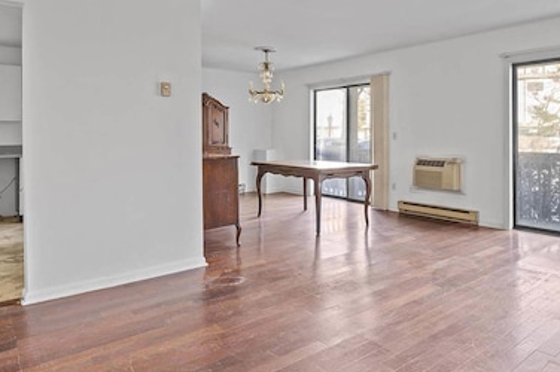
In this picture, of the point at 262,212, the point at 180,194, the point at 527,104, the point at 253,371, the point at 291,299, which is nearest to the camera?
the point at 253,371

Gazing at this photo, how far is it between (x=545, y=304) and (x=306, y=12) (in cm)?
347

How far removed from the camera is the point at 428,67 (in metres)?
6.01

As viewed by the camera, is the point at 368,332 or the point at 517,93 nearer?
the point at 368,332

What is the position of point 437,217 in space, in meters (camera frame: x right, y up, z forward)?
(2.23, -0.44, 6.07)

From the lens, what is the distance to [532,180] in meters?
5.17

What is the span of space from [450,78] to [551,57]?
4.15 feet

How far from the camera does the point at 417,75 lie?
20.2 ft

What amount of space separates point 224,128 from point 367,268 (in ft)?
7.82

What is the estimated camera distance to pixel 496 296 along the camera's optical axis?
3.14 meters

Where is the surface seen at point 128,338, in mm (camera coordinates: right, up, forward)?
(-873, -878, 2655)

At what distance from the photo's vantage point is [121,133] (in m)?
3.48

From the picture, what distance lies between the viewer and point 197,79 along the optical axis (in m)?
3.80

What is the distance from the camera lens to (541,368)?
2198mm

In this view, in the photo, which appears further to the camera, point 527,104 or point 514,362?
point 527,104

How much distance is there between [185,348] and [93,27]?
7.89ft

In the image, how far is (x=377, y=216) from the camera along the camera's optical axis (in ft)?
20.8

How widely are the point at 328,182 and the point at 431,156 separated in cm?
247

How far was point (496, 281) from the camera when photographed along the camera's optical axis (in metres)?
3.45

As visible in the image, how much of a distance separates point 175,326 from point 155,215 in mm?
1181

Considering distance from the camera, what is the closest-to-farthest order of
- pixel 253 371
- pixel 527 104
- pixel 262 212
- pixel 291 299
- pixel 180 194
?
1. pixel 253 371
2. pixel 291 299
3. pixel 180 194
4. pixel 527 104
5. pixel 262 212

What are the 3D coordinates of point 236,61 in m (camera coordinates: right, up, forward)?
(-0.75, 2.19, 7.48)

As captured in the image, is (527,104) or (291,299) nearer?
(291,299)
